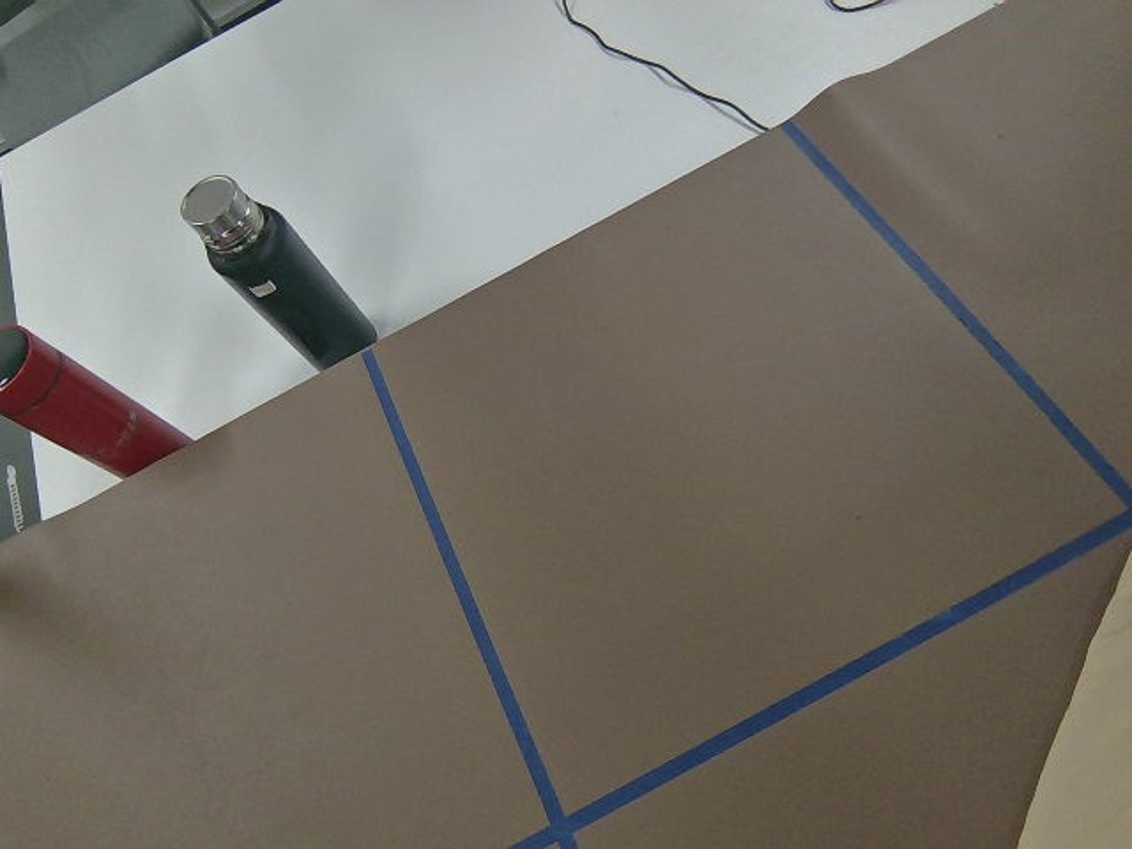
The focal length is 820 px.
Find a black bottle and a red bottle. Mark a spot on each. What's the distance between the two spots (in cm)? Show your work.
Black bottle: pixel (253, 248), depth ≈ 65.0 cm
Red bottle: pixel (48, 393), depth ≈ 61.1 cm
Gap in the image plane ≈ 18.1 cm
Depth gap = 65.0 − 61.1 = 3.9 cm
Straight-line distance = √(gap in the image plane² + depth gap²) = √(18.1² + 3.9²) = 18.5 cm
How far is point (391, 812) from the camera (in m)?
0.523
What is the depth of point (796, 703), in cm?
49.7
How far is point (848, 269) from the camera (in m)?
0.615
